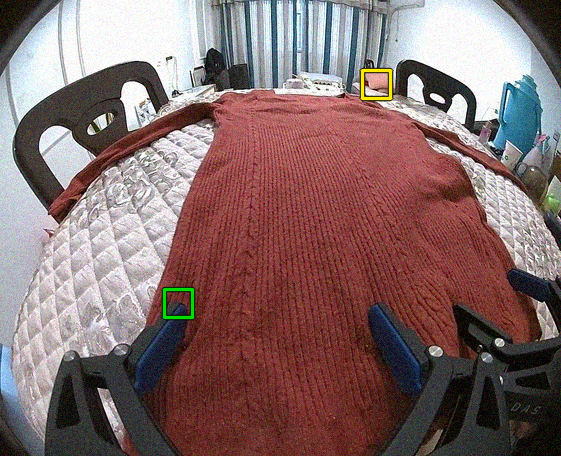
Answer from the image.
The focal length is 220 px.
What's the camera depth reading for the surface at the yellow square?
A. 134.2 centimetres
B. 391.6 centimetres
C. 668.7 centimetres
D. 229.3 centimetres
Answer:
D
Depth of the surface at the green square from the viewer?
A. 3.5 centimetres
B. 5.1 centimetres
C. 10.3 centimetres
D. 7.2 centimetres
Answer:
C
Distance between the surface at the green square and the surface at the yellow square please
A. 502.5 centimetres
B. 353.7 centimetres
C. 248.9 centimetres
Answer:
B
